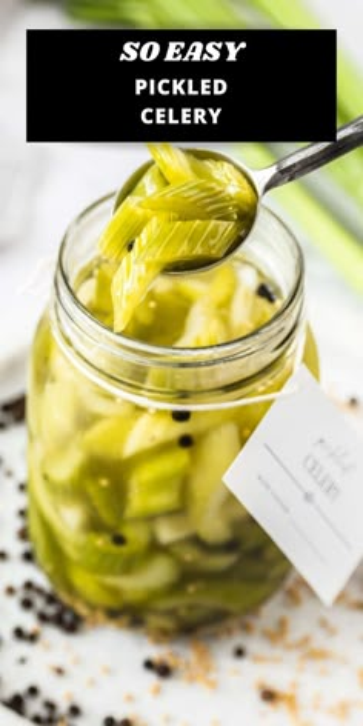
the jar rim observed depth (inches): 21.2
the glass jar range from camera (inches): 21.9
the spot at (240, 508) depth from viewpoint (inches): 22.5
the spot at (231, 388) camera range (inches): 21.9
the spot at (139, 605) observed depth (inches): 23.6
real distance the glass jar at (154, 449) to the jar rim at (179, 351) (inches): 1.3
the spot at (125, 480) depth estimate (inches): 22.2
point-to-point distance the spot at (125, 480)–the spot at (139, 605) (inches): 2.2
